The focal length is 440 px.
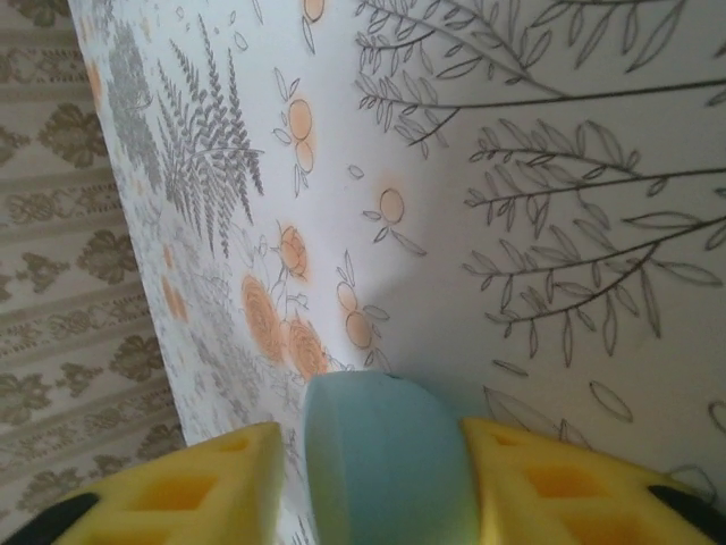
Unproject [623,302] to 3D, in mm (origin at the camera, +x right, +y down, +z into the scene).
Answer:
(37, 4, 64)

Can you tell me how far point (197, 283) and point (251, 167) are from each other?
0.14 meters

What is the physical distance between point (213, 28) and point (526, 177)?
0.14 metres

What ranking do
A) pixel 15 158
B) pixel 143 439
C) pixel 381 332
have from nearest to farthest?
pixel 381 332
pixel 15 158
pixel 143 439

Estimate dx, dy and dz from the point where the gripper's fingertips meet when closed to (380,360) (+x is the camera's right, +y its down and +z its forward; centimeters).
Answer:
(0.3, -1.1, 2.9)

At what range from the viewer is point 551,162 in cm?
6.7

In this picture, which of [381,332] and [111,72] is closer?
[381,332]

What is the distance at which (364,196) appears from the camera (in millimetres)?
108

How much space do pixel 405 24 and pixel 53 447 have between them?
0.67 metres

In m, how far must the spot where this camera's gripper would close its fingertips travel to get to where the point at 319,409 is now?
0.01

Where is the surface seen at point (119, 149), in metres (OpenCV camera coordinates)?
(-0.217, -0.108, 0.387)

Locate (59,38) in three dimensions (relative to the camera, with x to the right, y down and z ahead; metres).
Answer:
(-0.324, -0.247, 0.462)

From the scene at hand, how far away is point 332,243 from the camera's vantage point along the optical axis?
127 millimetres

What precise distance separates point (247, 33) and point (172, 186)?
15.1cm

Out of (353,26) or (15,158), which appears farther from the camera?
(15,158)

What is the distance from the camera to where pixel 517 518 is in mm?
62

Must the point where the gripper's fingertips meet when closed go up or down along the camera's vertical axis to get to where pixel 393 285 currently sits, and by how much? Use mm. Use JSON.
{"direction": "up", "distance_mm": 32}

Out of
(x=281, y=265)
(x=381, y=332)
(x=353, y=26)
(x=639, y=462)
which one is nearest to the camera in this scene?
(x=639, y=462)

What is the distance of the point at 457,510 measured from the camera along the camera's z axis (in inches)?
3.08

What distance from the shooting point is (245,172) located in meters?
0.17

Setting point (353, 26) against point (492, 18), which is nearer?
point (492, 18)

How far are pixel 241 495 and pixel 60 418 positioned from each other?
2.033ft

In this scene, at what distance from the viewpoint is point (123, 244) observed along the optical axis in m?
0.54

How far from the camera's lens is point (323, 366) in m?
0.15

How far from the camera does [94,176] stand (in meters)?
0.51

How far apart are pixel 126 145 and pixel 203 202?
18.4 centimetres

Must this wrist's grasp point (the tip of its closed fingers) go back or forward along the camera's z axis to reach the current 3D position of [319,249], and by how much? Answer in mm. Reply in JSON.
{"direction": "forward", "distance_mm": 41}
